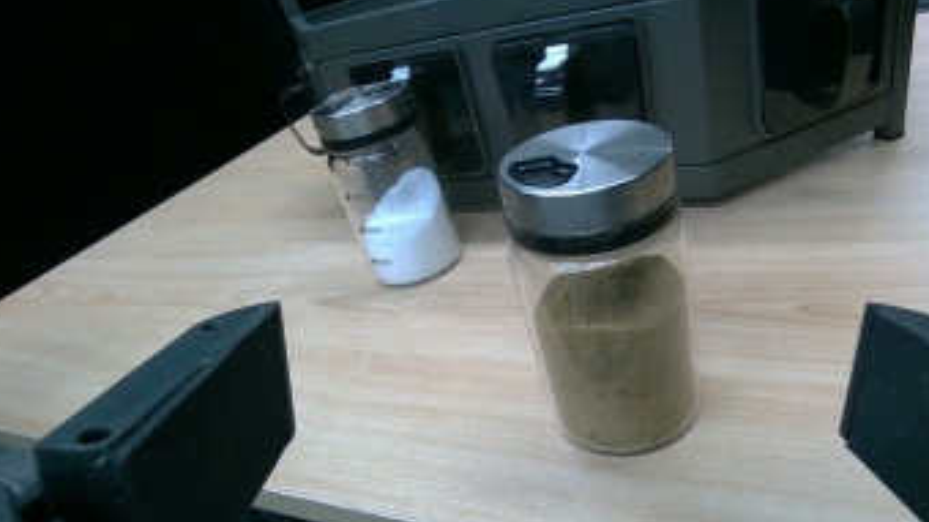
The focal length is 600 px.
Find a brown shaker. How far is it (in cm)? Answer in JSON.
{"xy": [605, 296], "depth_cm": 22.3}
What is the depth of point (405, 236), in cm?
41.4
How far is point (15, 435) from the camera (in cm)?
37.4
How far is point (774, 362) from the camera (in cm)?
28.9
